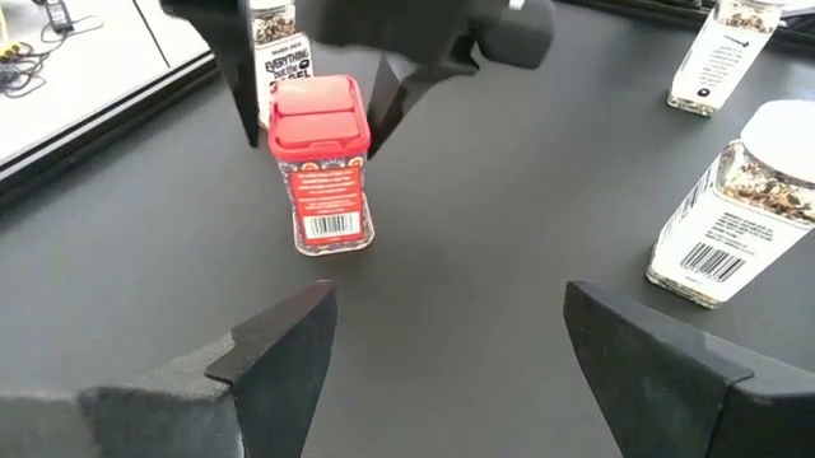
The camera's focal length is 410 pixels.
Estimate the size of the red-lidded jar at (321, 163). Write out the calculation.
True size ≈ 9.8 cm
Opposite edges: (313, 77), (331, 253)
Size in pixels = sqrt((331 - 313)^2 + (253 - 77)^2) = 177 px
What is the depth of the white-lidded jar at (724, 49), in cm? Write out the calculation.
True size ≈ 4.7 cm
Opposite edges: (698, 33), (749, 65)
Size in pixels = sqrt((749 - 698)^2 + (65 - 33)^2) = 60 px
Depth = focal length * true size / size in pixels = 410 * 4.7 / 60 = 32.1 cm
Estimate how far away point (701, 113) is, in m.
0.370
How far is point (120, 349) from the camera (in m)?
0.204
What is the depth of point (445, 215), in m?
0.275
